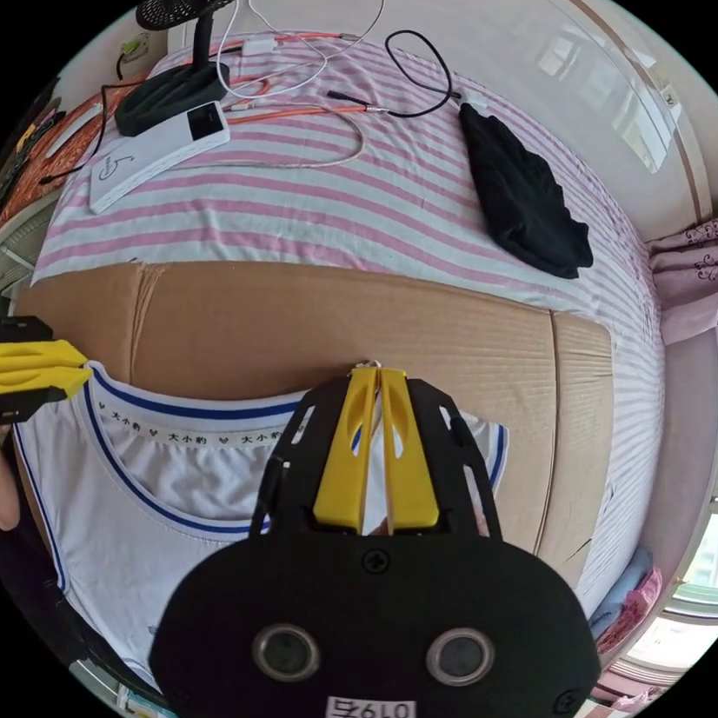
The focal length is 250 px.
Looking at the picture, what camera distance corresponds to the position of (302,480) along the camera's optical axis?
66 mm

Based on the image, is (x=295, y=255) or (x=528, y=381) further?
(x=528, y=381)

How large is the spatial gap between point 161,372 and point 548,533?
599 millimetres

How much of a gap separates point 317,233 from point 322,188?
0.222 feet

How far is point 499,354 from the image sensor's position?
0.929 feet

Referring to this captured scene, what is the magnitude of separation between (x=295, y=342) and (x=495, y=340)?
0.242m

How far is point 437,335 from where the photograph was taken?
0.848 ft

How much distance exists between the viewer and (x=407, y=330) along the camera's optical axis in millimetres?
248

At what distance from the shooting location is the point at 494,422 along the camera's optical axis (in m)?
0.269

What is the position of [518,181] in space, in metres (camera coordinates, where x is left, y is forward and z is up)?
(-0.282, 0.319, 0.329)

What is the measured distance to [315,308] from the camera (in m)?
0.225

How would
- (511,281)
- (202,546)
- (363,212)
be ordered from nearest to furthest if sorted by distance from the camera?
(202,546), (363,212), (511,281)

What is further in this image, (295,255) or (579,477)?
(579,477)

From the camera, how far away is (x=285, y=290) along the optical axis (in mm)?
218

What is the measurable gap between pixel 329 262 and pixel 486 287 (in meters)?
0.219

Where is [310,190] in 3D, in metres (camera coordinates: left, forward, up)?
(0.058, 0.248, 0.197)

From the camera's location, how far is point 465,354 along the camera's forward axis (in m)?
0.267

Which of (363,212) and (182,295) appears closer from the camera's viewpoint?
(182,295)

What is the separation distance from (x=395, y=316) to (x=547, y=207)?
1.352ft

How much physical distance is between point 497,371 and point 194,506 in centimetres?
36.0

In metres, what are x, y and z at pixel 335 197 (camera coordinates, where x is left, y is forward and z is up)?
(0.029, 0.255, 0.191)

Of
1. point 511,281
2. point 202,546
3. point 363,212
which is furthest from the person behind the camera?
point 511,281

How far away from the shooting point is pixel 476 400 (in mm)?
264
